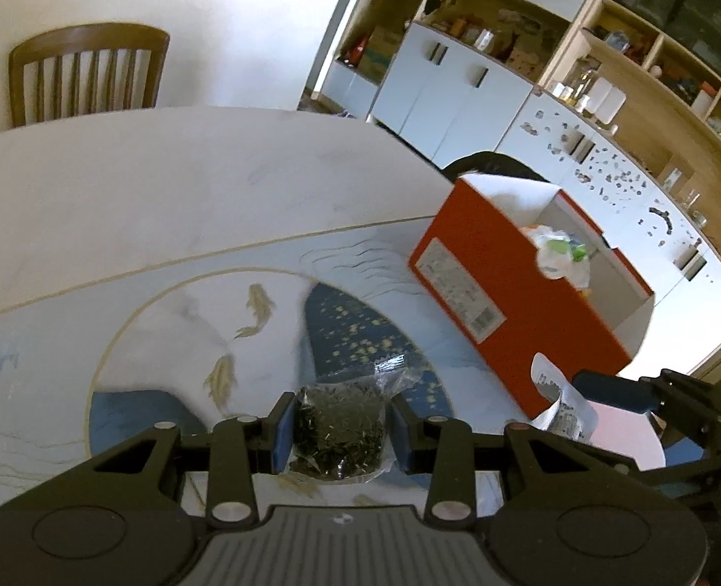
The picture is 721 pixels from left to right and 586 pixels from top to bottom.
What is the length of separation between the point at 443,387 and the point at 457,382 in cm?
1.7

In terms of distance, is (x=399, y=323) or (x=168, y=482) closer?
(x=168, y=482)

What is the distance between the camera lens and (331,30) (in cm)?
248.7

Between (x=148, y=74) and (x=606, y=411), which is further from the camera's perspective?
(x=148, y=74)

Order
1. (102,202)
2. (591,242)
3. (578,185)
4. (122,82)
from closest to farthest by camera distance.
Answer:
(102,202), (591,242), (122,82), (578,185)

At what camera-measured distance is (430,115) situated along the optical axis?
2.181 meters

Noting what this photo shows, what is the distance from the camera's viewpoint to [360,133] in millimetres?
576

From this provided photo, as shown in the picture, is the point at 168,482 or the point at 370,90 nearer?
the point at 168,482

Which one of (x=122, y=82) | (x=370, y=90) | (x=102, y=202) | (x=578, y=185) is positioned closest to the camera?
(x=102, y=202)

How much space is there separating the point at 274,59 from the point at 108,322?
1.160 m

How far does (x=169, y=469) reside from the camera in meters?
0.069

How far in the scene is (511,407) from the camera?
0.297m

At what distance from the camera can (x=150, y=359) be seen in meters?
0.204

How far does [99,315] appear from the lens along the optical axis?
0.674ft

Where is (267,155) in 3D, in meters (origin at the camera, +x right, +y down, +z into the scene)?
(-0.109, -0.166, 0.420)

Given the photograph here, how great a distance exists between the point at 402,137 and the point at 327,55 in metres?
1.033

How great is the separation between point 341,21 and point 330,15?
183.0cm

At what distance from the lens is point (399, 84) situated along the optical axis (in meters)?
2.263

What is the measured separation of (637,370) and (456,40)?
85.08 inches

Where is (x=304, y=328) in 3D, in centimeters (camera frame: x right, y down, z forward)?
(-4.1, 2.6, 26.9)

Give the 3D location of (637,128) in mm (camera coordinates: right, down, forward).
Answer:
(1548, -933, 1521)

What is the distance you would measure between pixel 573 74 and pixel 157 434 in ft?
7.962

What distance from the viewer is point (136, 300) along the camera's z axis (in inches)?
8.90
